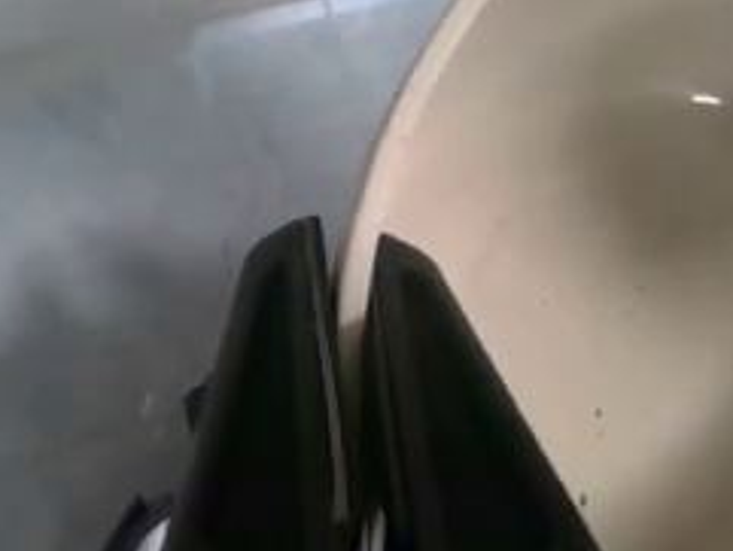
**Question:** what depth is the surface at [101, 467] at
(a) 67.0 centimetres
(b) 249.9 centimetres
(c) 103.9 centimetres
(d) 161.1 centimetres
**Answer:** a

**Question:** The surface at [114, 482] is further than the surface at [126, 537] by how much?
(a) 40.4 centimetres
(b) 20.0 centimetres
(c) 81.7 centimetres
**Answer:** b

**Question:** How far back from the lens is the surface at [59, 217]?
(a) 31.5 centimetres
(b) 67.1 centimetres
**Answer:** b

**Question:** Work out how far the surface at [177, 232] is from the camera's viewpoint.
(a) 122.9 centimetres
(b) 39.1 centimetres
(c) 22.1 centimetres
(d) 69.3 centimetres
**Answer:** d

**Question:** Find the distance between the surface at [16, 430] and the camera.
(a) 34.7 centimetres
(b) 9.8 centimetres
(c) 18.4 centimetres
(d) 65.4 centimetres
**Answer:** d

